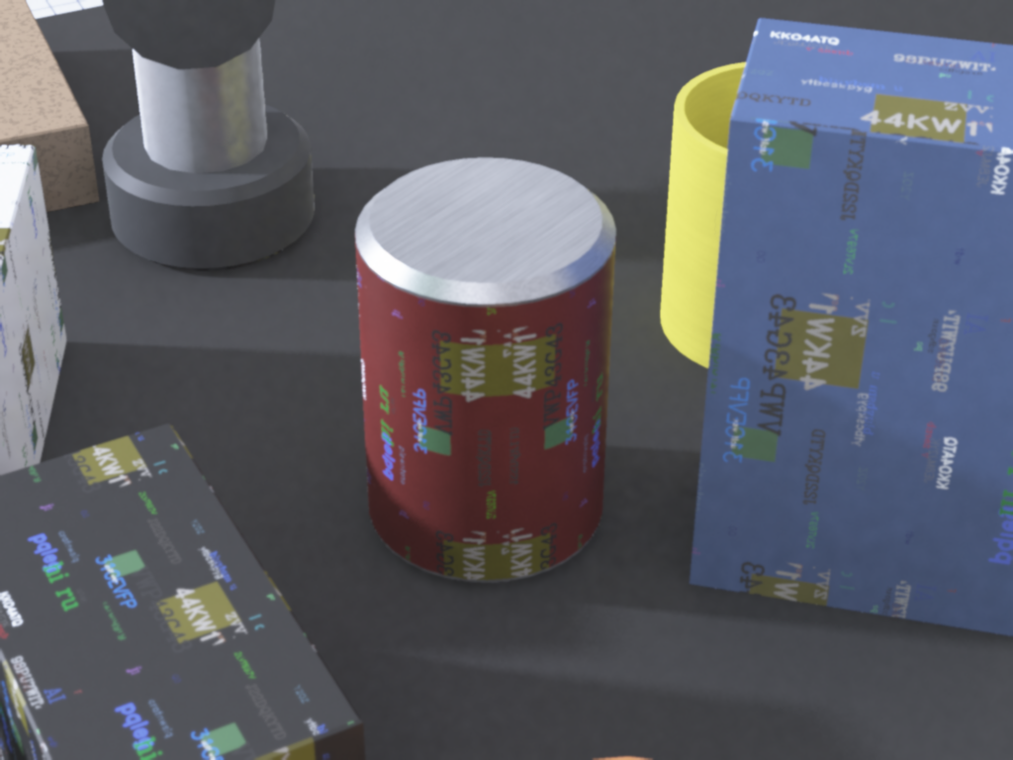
**Question:** Estimate the true distance between the spot at pixel (159, 179) and the can located at (485, 365).
1. 0.095 meters 2. 0.145 meters 3. 0.341 meters 4. 0.223 meters
**Answer:** 4.

**Question:** Estimate the true distance between the spot at pixel (232, 704) and the spot at pixel (1, 665).
1. 0.058 meters 2. 0.102 meters 3. 0.033 meters
**Answer:** 1.

**Question:** Estimate the true distance between the spot at pixel (275, 692) and the spot at pixel (729, 452).
1. 0.043 meters 2. 0.168 meters 3. 0.086 meters
**Answer:** 2.

**Question:** Estimate the true distance between the spot at pixel (697, 421) and the spot at pixel (857, 494).
1. 0.174 meters 2. 0.108 meters 3. 0.066 meters 4. 0.283 meters
**Answer:** 2.

